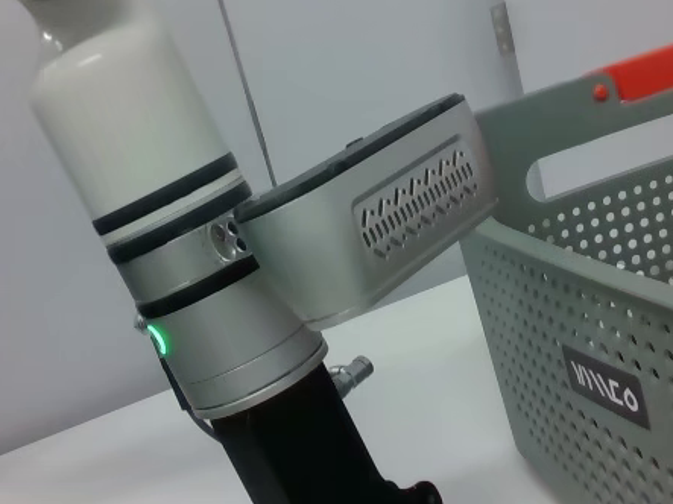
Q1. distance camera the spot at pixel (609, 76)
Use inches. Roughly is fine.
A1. It's roughly 22 in from the lens.

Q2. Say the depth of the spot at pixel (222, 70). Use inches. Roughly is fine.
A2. Roughly 32 in from the viewpoint.

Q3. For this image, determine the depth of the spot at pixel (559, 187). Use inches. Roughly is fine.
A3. It's about 35 in away.

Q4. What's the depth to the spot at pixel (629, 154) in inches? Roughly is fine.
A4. It's 34 in away.

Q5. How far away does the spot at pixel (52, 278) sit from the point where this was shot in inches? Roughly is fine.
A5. About 32 in from the camera.

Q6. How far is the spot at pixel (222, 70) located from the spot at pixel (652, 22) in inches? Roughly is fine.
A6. Just about 15 in.

